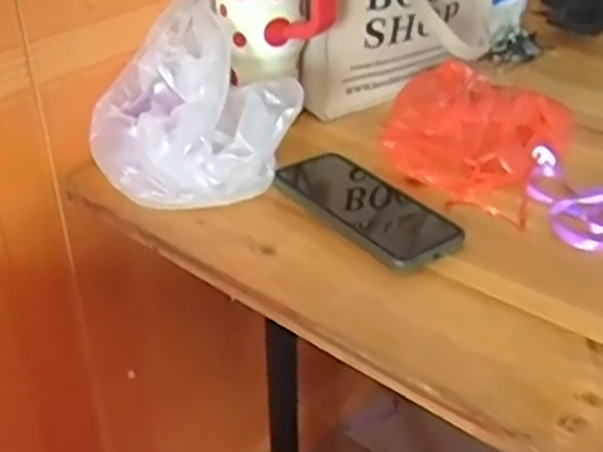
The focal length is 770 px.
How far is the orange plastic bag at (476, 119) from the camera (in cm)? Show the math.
Opposite edges: (401, 90), (562, 153)
True span ≈ 16.2 cm
Span in the image = √((562 − 401)² + (153 − 90)²) = 173 px
Distance = focal length × true span / span in the image = 770 × 16.2 / 173 = 72.1 cm
